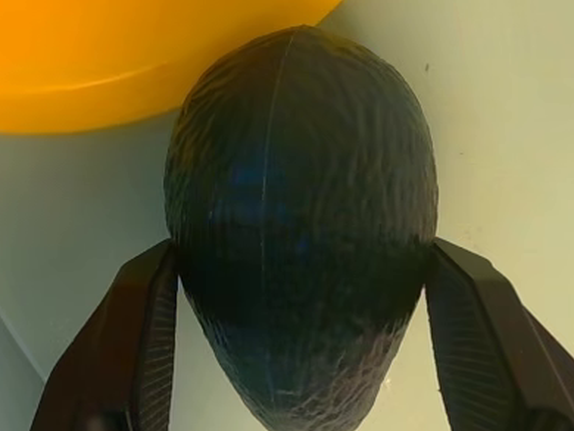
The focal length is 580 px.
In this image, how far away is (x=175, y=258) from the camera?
0.115 metres

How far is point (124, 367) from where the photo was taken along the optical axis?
8.3 cm

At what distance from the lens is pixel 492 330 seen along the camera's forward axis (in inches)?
3.67

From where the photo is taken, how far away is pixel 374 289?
104 millimetres

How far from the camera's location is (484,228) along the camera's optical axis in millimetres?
166

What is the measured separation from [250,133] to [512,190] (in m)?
0.097

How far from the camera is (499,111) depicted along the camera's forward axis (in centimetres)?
16.3

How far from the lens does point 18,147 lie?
151 millimetres

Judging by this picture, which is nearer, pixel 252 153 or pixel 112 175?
pixel 252 153

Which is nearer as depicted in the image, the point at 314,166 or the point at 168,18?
the point at 314,166

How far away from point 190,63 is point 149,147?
32 mm

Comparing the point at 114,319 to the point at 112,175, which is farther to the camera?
the point at 112,175

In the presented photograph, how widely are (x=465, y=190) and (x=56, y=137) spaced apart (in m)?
0.112

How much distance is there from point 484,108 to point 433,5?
0.102 feet

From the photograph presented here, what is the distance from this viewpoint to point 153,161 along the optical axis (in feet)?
0.510

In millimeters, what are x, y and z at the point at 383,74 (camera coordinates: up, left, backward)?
(26, -18, -109)

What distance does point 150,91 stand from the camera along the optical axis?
13.6cm

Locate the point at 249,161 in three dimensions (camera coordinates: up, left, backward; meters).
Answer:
(0.009, 0.006, -0.098)

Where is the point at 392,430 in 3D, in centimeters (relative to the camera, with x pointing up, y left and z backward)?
(-6.3, -3.1, -17.1)

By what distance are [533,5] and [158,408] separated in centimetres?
14.3

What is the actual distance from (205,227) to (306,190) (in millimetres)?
20
